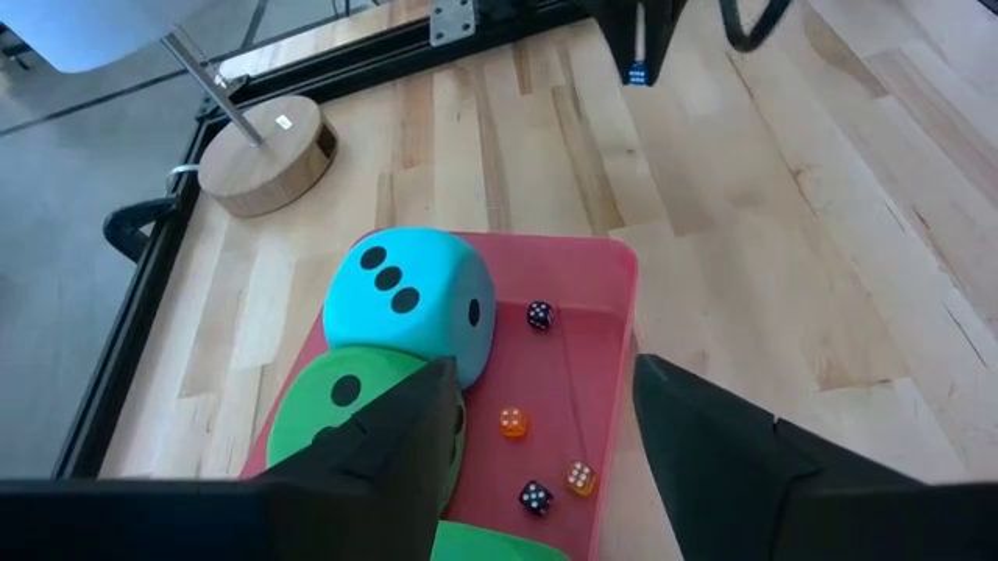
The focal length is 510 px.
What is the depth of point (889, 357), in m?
0.270
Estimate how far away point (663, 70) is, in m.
0.444
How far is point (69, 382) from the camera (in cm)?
176.9
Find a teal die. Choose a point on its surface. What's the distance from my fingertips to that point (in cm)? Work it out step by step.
Where the fingertips would meet: pixel (549, 373), depth ≈ 11.0 cm
Teal die: pixel (410, 298), depth ≈ 27.6 cm
Forward = object depth − fingertip depth = 27.6 − 11.0 = 16.6 cm
Right of the fingertips ≈ -6.0 cm
Down from the fingertips ≈ -1.2 cm
Straight-line distance = √(forward² + right² + down²) = √(16.6² + (-6.0)² + (-1.2)²) = 17.7 cm
